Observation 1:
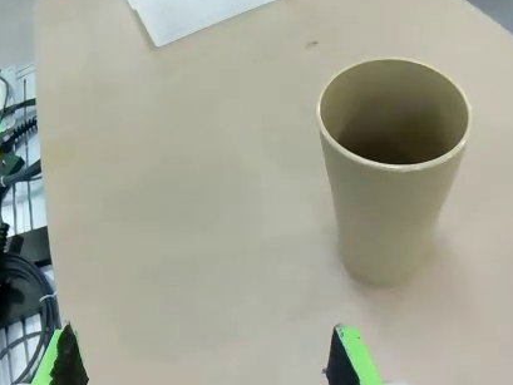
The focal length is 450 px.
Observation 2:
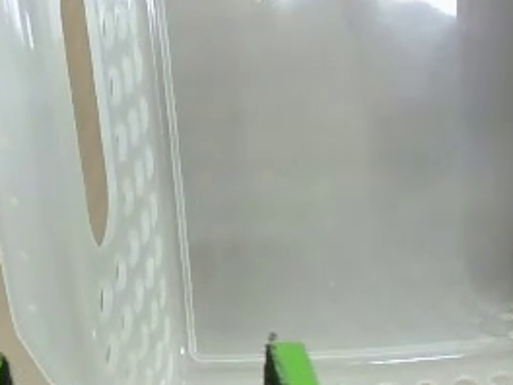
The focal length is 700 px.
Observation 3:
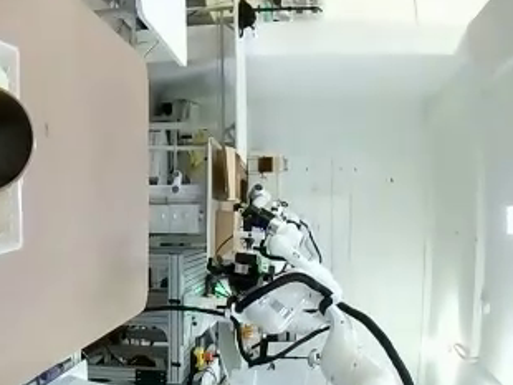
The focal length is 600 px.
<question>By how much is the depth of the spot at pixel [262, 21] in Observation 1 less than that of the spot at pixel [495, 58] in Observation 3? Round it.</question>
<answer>308 cm.</answer>
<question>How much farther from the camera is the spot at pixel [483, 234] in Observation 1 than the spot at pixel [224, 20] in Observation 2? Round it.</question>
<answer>18 cm.</answer>
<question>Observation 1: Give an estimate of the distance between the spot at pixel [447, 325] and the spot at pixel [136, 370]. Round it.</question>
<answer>24 cm.</answer>
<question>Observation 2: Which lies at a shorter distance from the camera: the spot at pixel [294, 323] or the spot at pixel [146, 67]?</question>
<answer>The spot at pixel [146, 67].</answer>
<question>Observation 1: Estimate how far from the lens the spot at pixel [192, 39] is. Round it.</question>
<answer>58 cm.</answer>
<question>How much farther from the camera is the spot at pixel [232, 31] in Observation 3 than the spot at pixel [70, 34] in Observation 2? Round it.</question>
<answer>418 cm.</answer>
